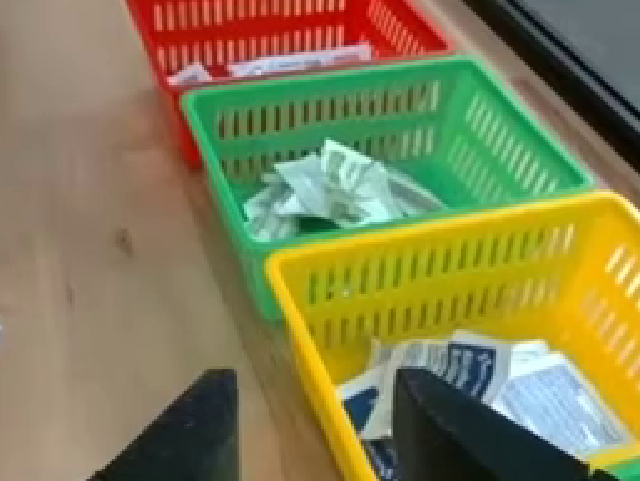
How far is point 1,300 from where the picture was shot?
0.343 metres

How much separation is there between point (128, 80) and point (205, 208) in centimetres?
12.7

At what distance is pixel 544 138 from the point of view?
1.207 ft

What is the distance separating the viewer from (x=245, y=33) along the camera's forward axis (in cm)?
48.5

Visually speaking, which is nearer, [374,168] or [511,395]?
[511,395]

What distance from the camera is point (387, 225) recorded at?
1.028ft

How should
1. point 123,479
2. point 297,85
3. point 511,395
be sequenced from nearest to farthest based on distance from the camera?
point 123,479 < point 511,395 < point 297,85

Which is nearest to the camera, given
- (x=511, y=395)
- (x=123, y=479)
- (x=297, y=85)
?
(x=123, y=479)

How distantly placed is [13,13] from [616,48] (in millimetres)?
2235

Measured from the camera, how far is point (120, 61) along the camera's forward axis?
0.498m

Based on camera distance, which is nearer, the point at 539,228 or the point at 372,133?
the point at 539,228

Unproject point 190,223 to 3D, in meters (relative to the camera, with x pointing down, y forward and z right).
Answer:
(-0.008, 0.391, -0.063)

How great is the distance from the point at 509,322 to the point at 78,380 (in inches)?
7.25

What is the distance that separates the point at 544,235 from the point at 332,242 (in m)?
0.093

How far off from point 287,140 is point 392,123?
56mm

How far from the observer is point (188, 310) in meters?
0.348

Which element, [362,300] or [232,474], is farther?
[362,300]

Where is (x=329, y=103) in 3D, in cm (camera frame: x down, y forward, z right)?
(-6.6, 40.1, 0.4)

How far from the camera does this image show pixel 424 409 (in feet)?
0.328

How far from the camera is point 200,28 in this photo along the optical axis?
473 millimetres

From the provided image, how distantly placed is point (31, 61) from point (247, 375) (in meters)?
0.275

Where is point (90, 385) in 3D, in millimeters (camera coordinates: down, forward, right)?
(57, 313, -91)

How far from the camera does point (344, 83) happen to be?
397 mm
